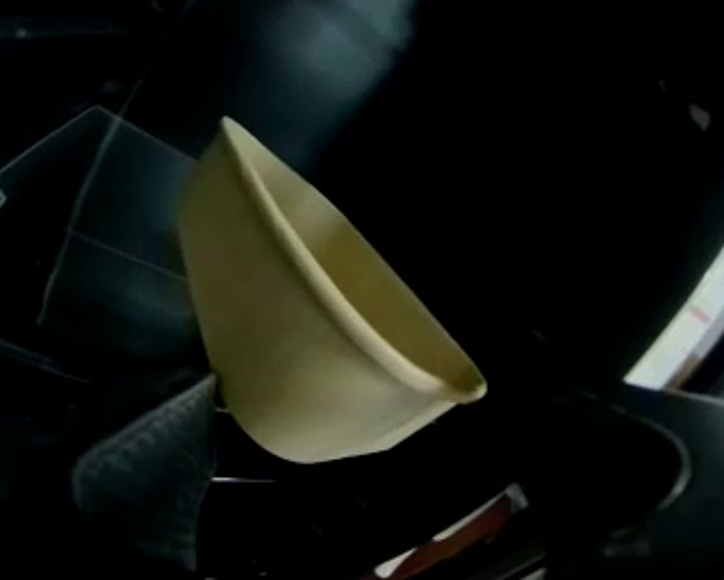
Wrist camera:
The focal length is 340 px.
larger camera distance the surface at (151, 158) or the surface at (342, 276): surface at (151, 158)
depth of the surface at (347, 319) (inches): 4
distance from camera to the surface at (344, 230) (inches): 8
depth to the surface at (358, 342) (inches): 4
